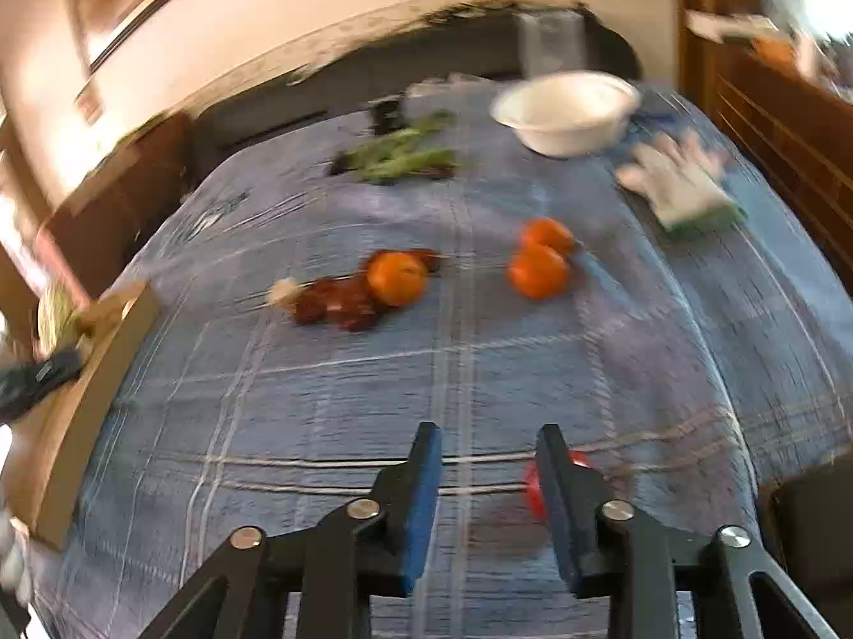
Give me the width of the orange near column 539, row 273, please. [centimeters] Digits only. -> 3.7
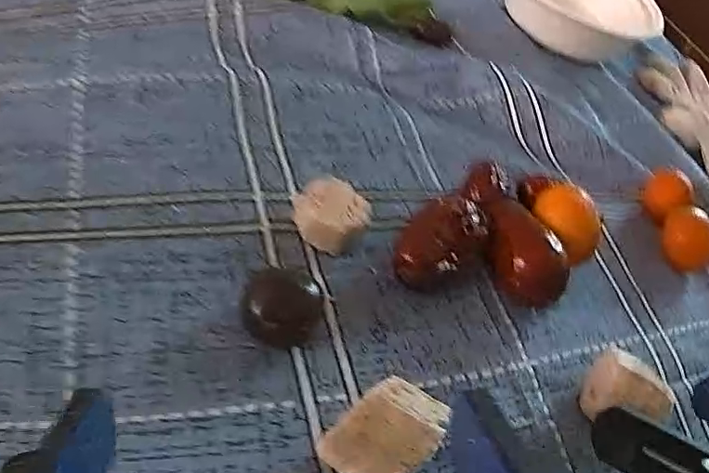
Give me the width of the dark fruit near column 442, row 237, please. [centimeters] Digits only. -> 2.7
